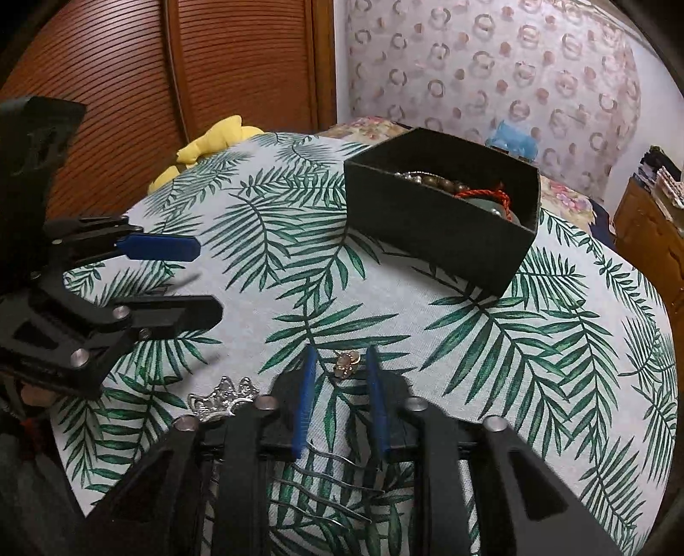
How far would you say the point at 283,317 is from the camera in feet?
0.501

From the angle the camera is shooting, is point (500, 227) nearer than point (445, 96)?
Yes

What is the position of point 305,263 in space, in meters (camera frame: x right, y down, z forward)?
(-0.024, -0.017, 0.181)

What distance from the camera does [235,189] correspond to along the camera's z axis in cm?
26.3

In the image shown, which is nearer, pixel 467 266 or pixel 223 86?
pixel 467 266

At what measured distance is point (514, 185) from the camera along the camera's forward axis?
190 mm

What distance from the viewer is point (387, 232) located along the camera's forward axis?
0.592 ft

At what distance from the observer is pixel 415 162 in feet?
0.774

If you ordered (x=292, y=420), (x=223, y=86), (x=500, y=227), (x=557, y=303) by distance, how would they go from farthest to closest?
(x=223, y=86), (x=557, y=303), (x=500, y=227), (x=292, y=420)

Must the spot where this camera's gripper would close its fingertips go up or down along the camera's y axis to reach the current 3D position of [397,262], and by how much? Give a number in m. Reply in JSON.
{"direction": "up", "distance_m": 0.054}

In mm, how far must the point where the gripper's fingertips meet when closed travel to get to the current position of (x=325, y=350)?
13

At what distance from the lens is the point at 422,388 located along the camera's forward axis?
121mm

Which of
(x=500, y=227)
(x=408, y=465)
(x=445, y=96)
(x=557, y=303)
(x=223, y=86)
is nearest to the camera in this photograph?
(x=408, y=465)

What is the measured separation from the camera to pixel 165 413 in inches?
4.43

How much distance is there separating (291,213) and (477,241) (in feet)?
0.504

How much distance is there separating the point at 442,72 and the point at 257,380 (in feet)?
7.010

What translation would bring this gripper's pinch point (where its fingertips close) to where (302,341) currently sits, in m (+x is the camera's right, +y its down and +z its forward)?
(-0.022, -0.007, 0.013)

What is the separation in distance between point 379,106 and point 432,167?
2.089 metres

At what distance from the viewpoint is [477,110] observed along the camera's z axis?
138.0 centimetres

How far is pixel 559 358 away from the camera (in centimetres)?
11.9

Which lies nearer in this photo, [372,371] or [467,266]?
[372,371]

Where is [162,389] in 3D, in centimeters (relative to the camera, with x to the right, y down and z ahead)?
(-10.6, 6.0, 12.2)

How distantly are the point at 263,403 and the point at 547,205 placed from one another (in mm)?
1173

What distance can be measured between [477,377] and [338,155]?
0.294 m

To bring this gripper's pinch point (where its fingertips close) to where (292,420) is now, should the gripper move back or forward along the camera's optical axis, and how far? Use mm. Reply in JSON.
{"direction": "back", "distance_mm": 55}

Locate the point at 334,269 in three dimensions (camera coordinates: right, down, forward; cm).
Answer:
(-0.4, -1.3, 17.5)

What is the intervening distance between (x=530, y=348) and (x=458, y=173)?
17.6cm
